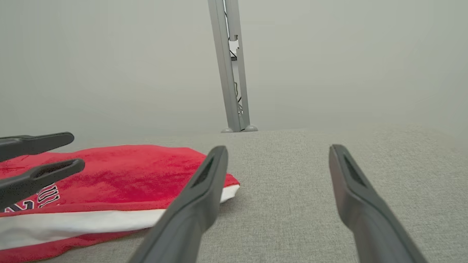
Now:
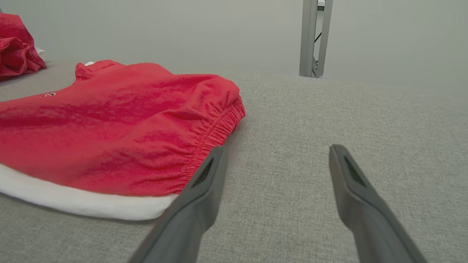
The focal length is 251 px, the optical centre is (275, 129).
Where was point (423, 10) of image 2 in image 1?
[318, 58]
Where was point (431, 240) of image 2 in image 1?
[302, 258]
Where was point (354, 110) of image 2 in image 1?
[256, 157]
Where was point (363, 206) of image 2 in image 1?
on the gripper
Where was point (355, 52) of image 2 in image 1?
[272, 98]
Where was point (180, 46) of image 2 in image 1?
[106, 115]
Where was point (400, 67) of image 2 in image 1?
[312, 105]
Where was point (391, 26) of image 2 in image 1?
[296, 73]
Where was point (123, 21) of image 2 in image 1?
[42, 98]
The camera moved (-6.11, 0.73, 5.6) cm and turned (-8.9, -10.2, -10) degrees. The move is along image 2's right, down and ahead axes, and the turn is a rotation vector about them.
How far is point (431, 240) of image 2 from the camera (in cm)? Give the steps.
In image 1: (302, 258)
Lens distortion: small
With the camera's turn undone = (302, 258) rotated by (8.9, 10.2, 10) degrees = (326, 221)
Shift in x = 326 - 431 = -105 px
Pixels from centre = 326 - 275 = 51 px
Depth = (focal length * move right - pixels from centre * move ahead) / shift = (251 * (-6.11) - 51 * 5.6) / (-105) = (-1533.61 - 285.6) / (-105) = -1819.21 / (-105) = 17.3 cm
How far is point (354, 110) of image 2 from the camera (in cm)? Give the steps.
In image 1: (256, 157)
Lens distortion: small
With the camera's turn undone = (256, 157) rotated by (8.9, 10.2, 10) degrees = (299, 118)
Shift in x = 299 - 354 = -55 px
Pixels from centre = 299 - 275 = 24 px
Depth = (focal length * move right - pixels from centre * move ahead) / shift = (251 * (-6.11) - 24 * 5.6) / (-55) = (-1533.61 - 134.4) / (-55) = -1668.01 / (-55) = 30.3 cm
